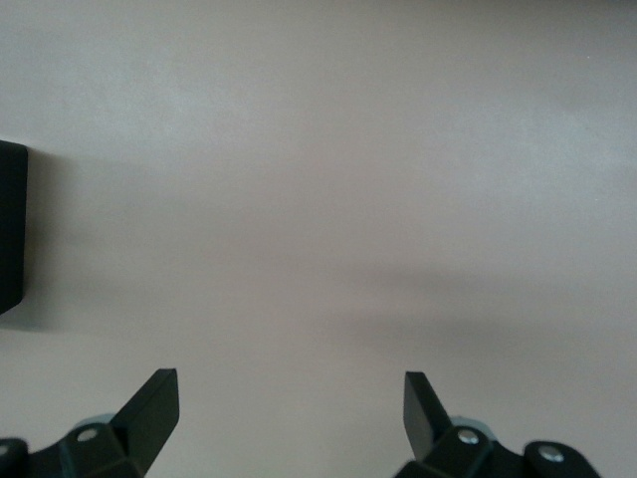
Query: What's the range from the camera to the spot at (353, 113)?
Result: About 52 cm from the camera.
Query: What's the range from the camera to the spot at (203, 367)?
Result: About 57 cm from the camera.
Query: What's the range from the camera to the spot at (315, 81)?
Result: About 51 cm from the camera.
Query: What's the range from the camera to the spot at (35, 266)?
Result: About 53 cm from the camera.
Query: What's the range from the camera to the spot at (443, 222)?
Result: About 55 cm from the camera.
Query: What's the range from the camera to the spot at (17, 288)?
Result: About 52 cm from the camera.
